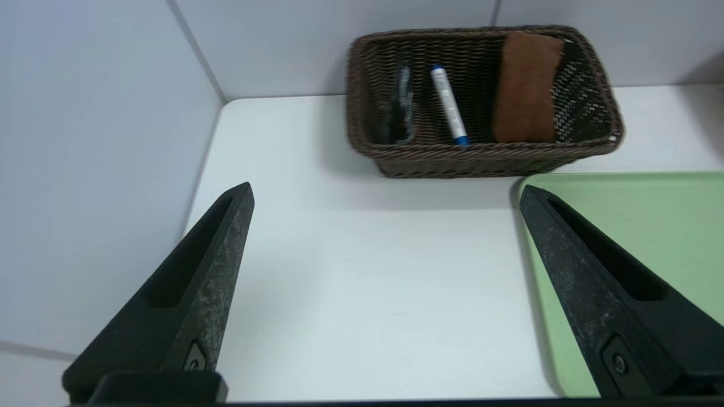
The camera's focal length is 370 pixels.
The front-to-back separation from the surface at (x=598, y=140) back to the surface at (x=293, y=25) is 4in.
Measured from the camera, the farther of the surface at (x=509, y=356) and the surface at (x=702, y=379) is the surface at (x=509, y=356).
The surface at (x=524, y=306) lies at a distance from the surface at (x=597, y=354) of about 13in.
